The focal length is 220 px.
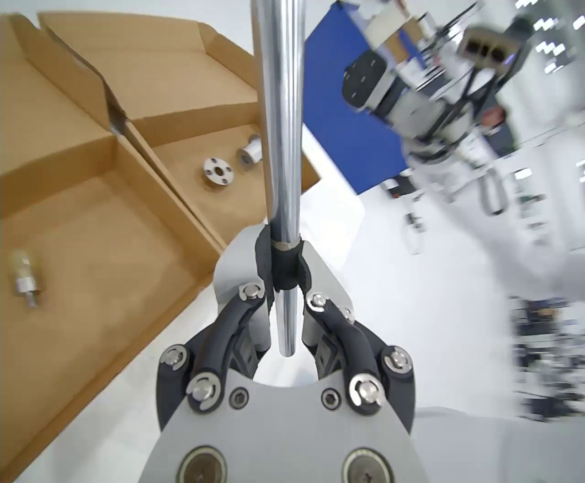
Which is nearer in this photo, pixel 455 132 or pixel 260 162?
pixel 455 132

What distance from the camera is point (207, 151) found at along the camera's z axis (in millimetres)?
413

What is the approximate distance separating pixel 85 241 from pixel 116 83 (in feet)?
0.81

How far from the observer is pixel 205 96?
0.38 m

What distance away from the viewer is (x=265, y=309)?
0.09m

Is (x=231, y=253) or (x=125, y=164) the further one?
(x=125, y=164)

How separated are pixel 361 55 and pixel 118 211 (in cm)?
36.1

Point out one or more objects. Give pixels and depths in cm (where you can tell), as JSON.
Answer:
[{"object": "rod", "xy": [279, 114], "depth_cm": 8.0}, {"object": "small plug", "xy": [25, 276]}]

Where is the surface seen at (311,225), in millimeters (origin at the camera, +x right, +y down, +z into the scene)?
(65, -52, 544)

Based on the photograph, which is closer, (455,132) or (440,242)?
(455,132)

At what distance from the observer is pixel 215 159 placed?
15.68 inches

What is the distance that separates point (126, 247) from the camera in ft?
0.93

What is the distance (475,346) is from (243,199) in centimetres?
401.5

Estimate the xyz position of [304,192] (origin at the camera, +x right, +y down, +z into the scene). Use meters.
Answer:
(0.049, -0.134, 0.547)

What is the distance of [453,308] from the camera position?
9.130ft

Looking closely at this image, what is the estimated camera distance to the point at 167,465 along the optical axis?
0.05 m

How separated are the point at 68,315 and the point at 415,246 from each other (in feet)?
9.75

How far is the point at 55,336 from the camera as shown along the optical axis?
0.21 metres
